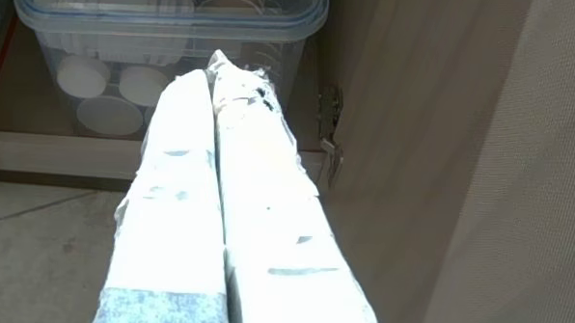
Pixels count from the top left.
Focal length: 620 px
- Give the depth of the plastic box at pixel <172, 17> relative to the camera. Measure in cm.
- 56.7 cm, roughly.
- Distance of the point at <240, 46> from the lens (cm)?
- Looks like 59.9 cm.
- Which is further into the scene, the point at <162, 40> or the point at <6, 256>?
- I think the point at <6, 256>.
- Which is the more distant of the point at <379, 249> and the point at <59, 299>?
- the point at <59, 299>
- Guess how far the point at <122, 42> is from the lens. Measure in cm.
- Somewhere near 59.2 cm.
